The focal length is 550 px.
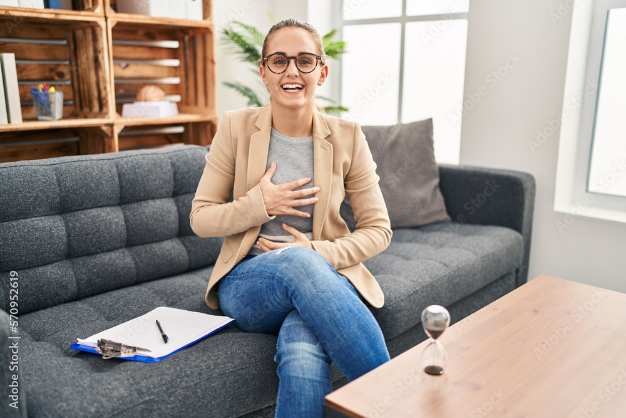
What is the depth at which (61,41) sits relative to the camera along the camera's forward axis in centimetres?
256

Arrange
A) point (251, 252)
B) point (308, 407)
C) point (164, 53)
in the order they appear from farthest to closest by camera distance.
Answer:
point (164, 53)
point (251, 252)
point (308, 407)

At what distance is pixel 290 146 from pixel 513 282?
1.31m

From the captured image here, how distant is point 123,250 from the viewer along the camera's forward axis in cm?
182

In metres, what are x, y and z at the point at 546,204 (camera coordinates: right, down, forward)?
(1.09, -0.02, 2.56)

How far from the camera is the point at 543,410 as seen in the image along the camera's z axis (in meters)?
1.00

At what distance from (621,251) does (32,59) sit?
274cm

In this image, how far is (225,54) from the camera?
319cm

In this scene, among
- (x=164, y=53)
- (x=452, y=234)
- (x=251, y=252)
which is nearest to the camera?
(x=251, y=252)

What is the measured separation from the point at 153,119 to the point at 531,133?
1801 millimetres

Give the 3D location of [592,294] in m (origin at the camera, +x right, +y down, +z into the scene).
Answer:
(0.80, 0.25, 1.58)

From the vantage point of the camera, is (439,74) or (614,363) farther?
(439,74)

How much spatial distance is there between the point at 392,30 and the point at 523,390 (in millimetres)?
2618

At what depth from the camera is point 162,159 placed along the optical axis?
6.38 feet

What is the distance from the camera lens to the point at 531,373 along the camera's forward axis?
3.71 feet

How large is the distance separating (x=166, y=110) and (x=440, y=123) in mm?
1535

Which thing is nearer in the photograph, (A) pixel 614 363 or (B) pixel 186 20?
(A) pixel 614 363

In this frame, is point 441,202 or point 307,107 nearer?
point 307,107

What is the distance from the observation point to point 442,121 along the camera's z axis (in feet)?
10.4

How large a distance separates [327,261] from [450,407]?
0.60m

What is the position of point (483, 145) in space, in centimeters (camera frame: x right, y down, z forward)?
(85, -32, 273)

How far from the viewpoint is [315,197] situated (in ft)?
5.29

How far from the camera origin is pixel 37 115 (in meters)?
2.38
